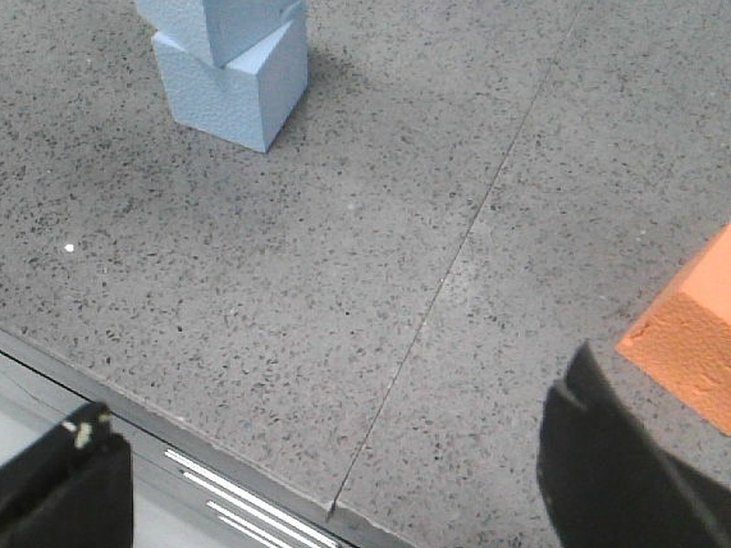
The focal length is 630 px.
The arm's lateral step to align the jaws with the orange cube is 0.147 m to the right.
